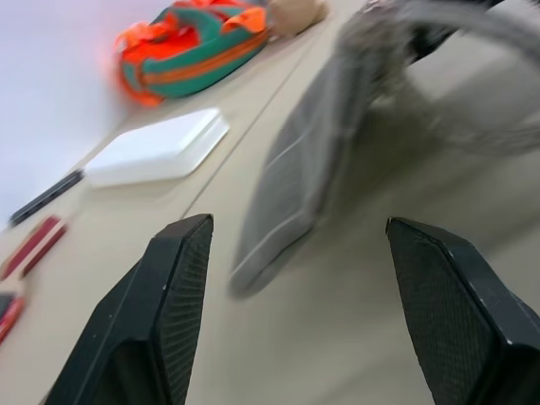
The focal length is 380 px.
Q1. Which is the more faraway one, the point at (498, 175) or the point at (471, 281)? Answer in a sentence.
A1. The point at (498, 175) is the more distant one.

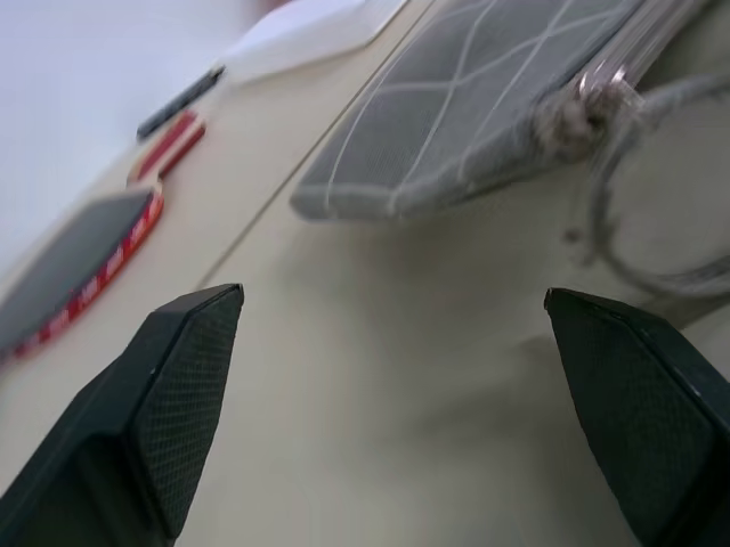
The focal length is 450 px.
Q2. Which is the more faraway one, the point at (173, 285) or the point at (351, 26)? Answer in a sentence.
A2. The point at (351, 26) is the more distant one.

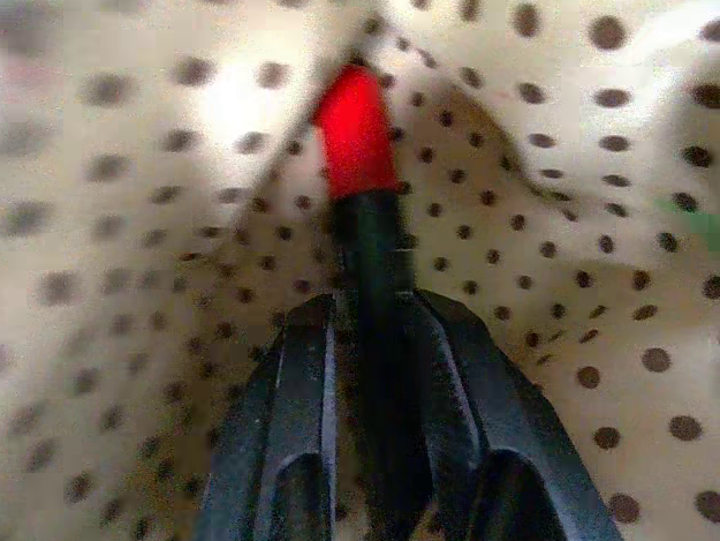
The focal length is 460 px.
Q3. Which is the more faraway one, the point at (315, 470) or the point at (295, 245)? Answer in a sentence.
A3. The point at (295, 245) is the more distant one.

